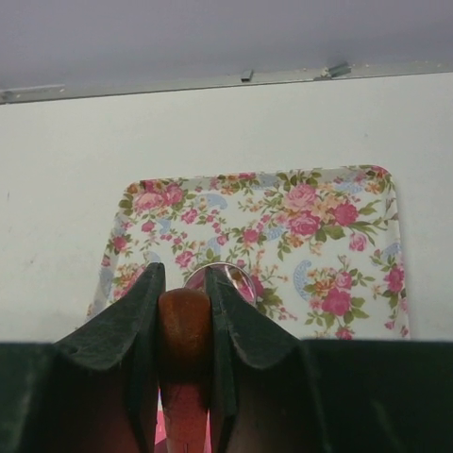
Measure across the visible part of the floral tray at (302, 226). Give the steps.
Physical size ≈ 29.8 cm
Opposite edges: (103, 256), (401, 251)
Size in the image = √((401 - 103)² + (256 - 251)²) = 298 px
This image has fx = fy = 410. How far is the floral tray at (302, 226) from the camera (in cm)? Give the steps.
Distance from the camera = focal length · physical size / size in the image = 410 · 29.8 / 298 = 41.0 cm
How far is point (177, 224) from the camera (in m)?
0.46
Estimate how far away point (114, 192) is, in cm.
52.1
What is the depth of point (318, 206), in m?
0.41
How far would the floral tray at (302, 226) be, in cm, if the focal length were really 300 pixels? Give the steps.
Distance from the camera = focal length · physical size / size in the image = 300 · 29.8 / 298 = 30.0 cm
